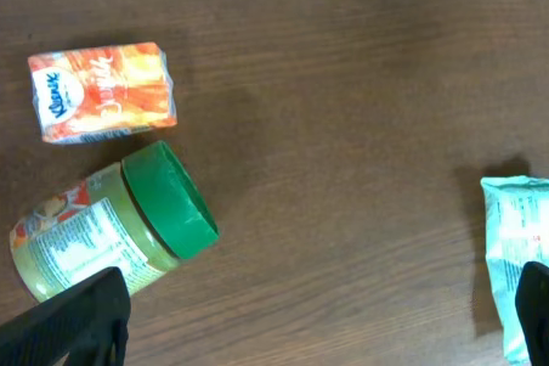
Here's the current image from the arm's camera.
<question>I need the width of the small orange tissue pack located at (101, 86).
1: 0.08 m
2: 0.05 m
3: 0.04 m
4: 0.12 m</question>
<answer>2: 0.05 m</answer>
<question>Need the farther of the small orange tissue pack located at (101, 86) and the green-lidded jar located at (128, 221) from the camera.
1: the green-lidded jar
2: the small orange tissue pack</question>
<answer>2: the small orange tissue pack</answer>
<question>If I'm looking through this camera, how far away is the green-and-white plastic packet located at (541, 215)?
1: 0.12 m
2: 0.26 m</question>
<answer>2: 0.26 m</answer>
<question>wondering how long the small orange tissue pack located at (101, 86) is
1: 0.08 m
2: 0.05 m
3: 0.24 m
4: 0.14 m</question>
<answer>1: 0.08 m</answer>
